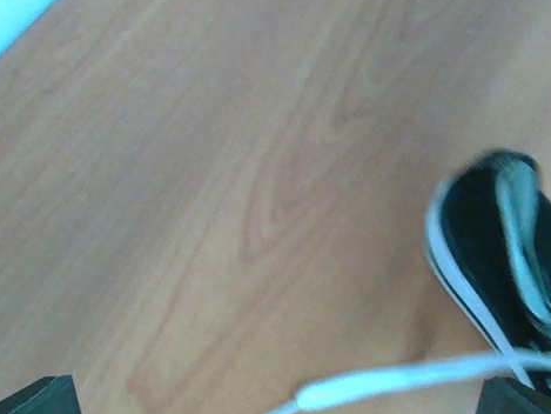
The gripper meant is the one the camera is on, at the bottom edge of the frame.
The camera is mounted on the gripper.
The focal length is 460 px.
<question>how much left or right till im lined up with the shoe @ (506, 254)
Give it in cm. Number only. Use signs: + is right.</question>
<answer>10.0</answer>
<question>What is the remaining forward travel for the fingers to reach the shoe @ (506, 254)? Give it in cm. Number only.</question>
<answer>10.7</answer>
